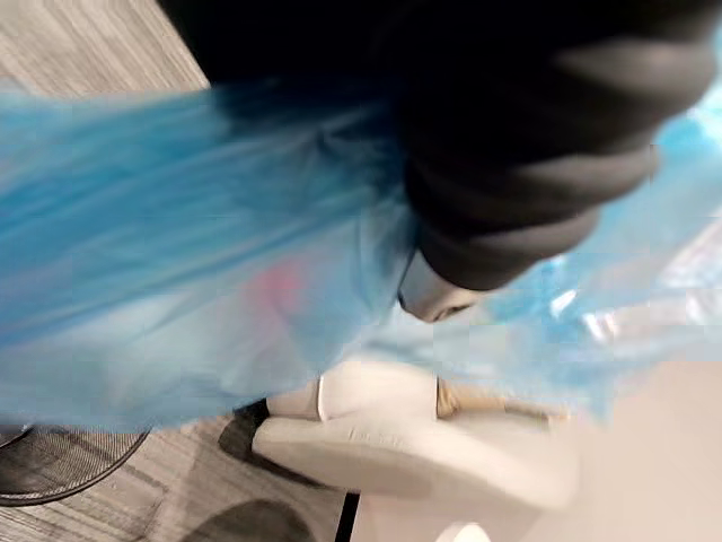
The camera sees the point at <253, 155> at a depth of eight centimetres.
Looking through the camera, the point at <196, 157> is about eight centimetres away.
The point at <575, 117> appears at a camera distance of four centimetres.
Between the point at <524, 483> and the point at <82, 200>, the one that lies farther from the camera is the point at <524, 483>.
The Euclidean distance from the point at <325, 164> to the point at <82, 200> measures six centimetres.
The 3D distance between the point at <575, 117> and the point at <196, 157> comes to eight centimetres.
